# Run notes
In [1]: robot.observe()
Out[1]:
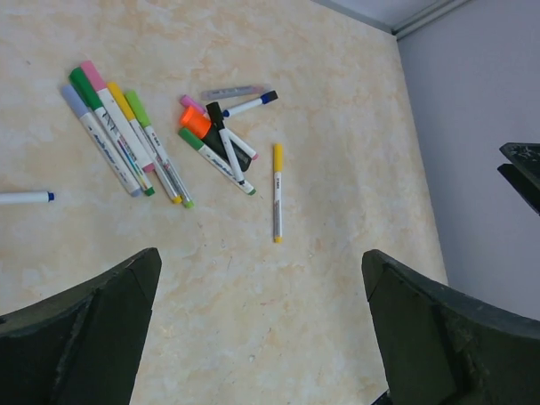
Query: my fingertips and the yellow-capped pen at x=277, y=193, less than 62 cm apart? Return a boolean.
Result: True
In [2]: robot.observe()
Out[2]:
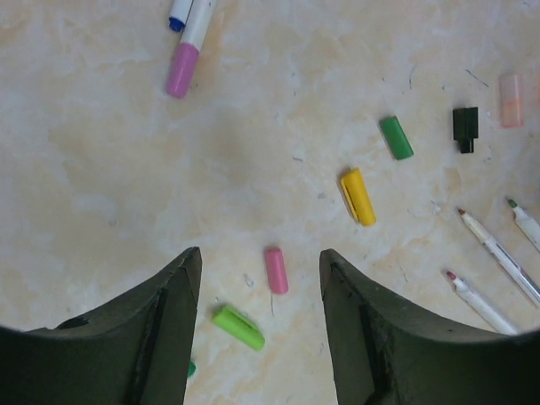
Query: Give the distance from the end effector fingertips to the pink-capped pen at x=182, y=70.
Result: Looks like 13.0 cm.
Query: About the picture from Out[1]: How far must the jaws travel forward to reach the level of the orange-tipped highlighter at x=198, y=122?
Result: Approx. 26.4 cm.
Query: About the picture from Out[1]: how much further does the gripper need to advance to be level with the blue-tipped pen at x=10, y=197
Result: Approx. 11.4 cm.
